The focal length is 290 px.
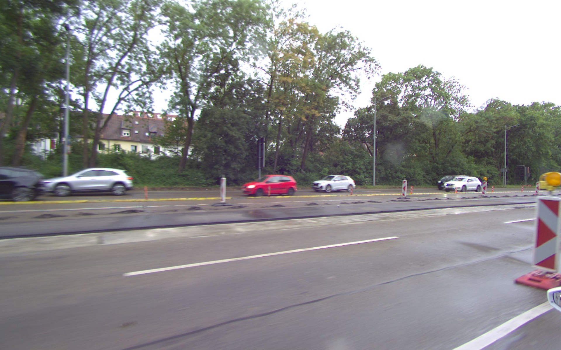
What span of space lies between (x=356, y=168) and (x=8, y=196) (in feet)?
93.7

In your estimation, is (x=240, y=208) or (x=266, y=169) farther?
(x=266, y=169)

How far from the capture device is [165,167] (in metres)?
24.7

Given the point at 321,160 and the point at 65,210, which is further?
the point at 321,160

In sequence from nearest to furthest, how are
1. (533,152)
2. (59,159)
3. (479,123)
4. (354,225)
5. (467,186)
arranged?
(354,225) → (59,159) → (467,186) → (479,123) → (533,152)

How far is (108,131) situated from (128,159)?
129ft

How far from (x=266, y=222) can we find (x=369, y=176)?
1056 inches

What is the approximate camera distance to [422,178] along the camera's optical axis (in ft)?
132

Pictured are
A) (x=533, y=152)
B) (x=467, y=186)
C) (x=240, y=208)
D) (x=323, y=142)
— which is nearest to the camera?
(x=240, y=208)

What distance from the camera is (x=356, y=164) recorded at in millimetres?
32435

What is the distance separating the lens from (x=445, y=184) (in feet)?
106

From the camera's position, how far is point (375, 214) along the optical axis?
1150 cm

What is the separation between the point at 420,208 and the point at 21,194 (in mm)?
18347

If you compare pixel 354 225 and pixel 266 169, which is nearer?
pixel 354 225

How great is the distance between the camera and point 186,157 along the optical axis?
2797 centimetres

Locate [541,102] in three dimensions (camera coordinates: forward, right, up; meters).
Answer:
(77.43, 69.67, 19.41)

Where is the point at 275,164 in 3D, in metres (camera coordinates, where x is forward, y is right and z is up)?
(29.00, -0.70, 1.26)

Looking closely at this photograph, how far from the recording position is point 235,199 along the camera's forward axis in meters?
15.5

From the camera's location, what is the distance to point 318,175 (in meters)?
30.9

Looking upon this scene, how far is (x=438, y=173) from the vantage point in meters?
41.5

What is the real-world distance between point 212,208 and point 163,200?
394cm

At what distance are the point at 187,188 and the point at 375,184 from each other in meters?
20.8

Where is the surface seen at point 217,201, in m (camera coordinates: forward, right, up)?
(13.20, -3.00, -1.09)
